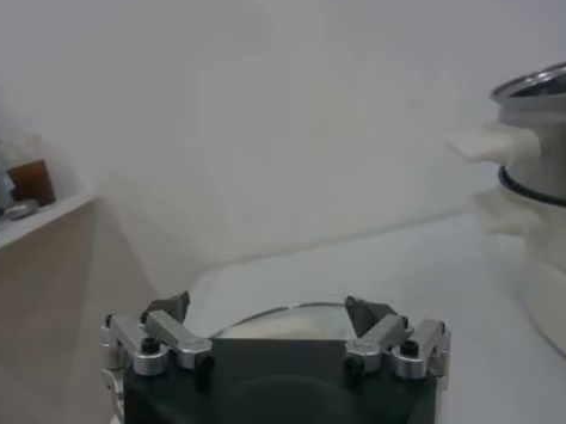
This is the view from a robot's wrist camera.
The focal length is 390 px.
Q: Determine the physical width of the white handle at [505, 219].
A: 3.0 centimeters
